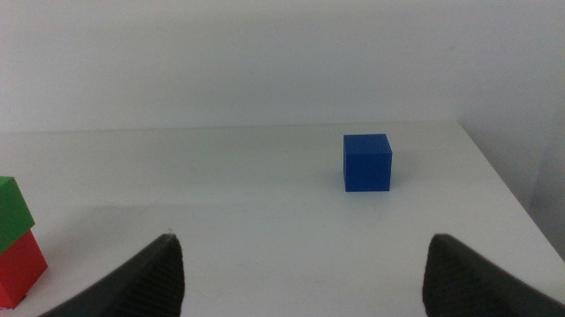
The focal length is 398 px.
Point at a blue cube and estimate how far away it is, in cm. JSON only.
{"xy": [368, 162], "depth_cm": 43.4}
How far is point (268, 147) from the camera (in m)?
0.578
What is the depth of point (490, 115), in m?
0.606
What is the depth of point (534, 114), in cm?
59.9
